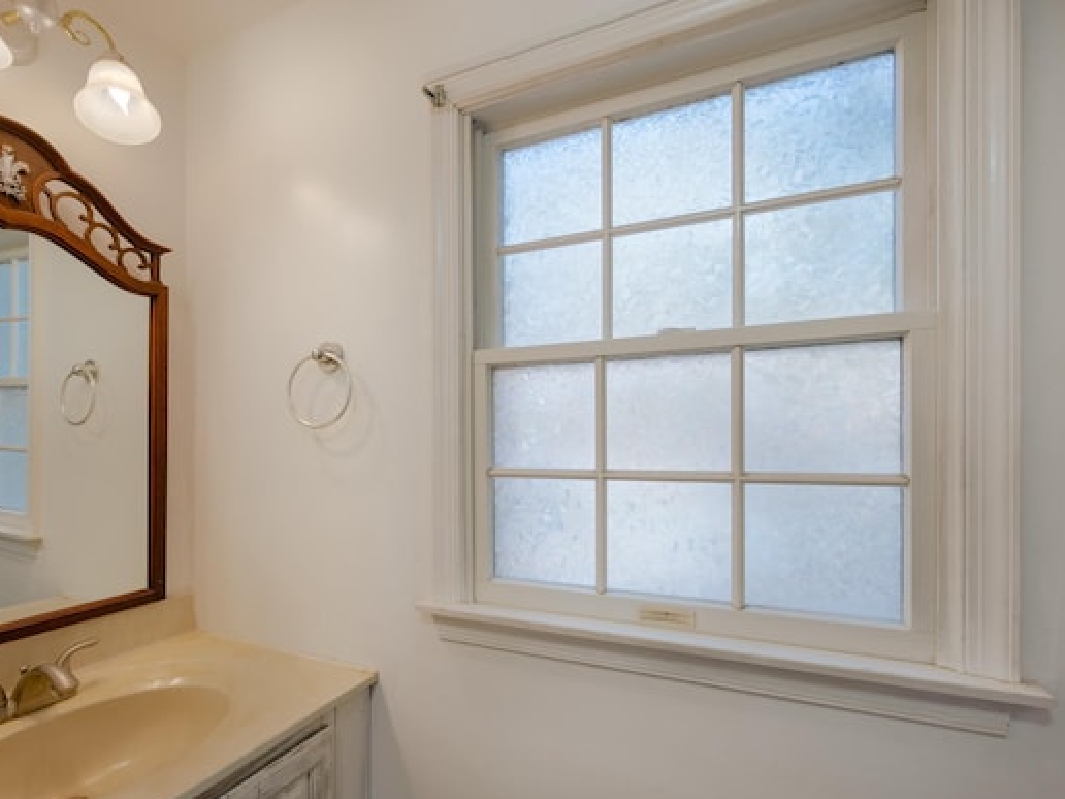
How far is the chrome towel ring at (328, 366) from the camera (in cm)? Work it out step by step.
Endpoints: (323, 342), (322, 431)
Physical size ≈ 22.2 cm
Size in pixels = √((323 − 322)² + (431 − 342)²) = 89 px
Focal length ≈ 570 px
Depth = focal length × physical size / size in pixels = 570 × 22.2 / 89 = 142.2 cm
